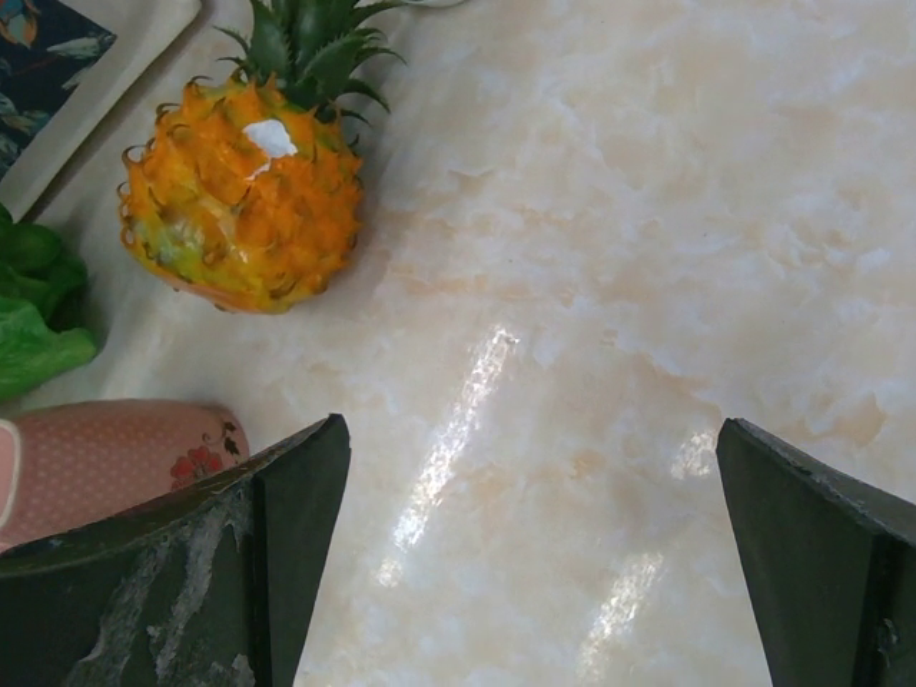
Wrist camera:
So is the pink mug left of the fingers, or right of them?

left

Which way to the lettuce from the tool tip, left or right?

left

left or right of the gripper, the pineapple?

left

